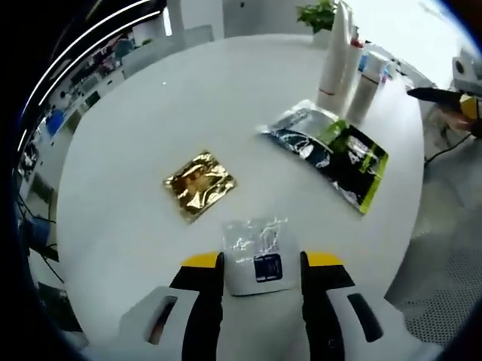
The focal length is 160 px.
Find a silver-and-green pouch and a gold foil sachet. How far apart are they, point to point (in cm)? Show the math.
Silver-and-green pouch: pixel (331, 150), depth ≈ 17.2 cm
Gold foil sachet: pixel (199, 183), depth ≈ 15.8 cm
Offset across the image ≈ 15.4 cm
Depth offset = 17.2 − 15.8 = 1.4 cm
Straight-line distance = √(offset across the image² + depth offset²) = √(15.4² + 1.4²) = 15.5 cm
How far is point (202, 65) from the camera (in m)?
0.36
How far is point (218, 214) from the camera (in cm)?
14.1
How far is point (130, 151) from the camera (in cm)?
18.9
